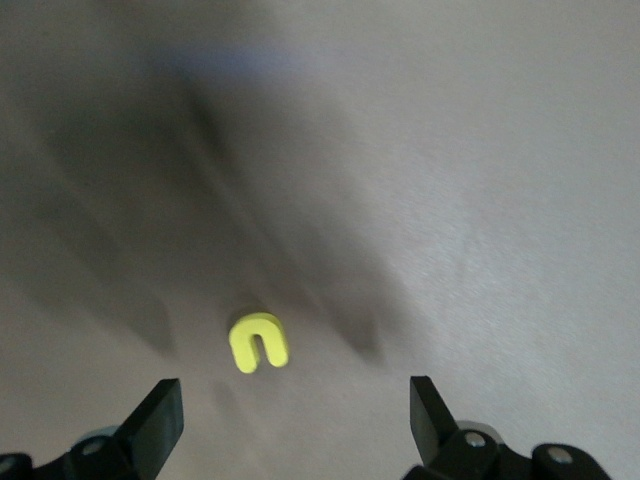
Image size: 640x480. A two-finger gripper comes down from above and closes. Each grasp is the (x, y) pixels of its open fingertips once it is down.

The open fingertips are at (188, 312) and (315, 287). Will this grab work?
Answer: No

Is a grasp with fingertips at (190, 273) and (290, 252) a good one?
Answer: No

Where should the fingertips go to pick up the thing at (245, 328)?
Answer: [[211, 347], [309, 328]]

